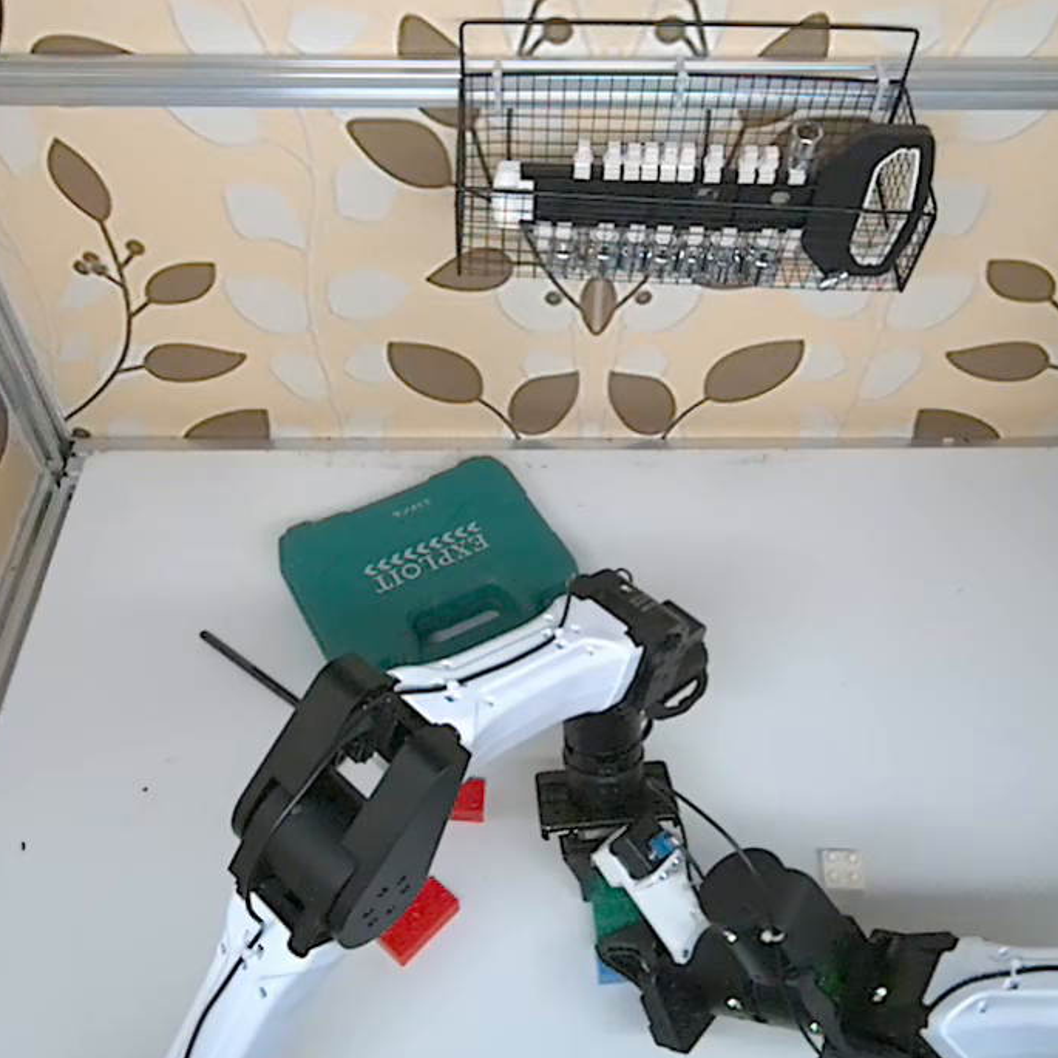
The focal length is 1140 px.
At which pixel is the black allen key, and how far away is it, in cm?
(232, 655), 106.0 cm
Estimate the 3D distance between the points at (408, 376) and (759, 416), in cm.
38.1
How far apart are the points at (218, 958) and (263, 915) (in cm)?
4.6
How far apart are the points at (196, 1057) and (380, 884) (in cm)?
16.5
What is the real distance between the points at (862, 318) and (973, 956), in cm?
69.7
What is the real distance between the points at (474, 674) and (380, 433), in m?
0.68
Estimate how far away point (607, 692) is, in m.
0.71
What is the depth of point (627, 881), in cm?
76.1
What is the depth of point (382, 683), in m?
0.60
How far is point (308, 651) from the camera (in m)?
1.03
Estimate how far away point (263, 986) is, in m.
0.60
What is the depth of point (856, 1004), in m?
0.66
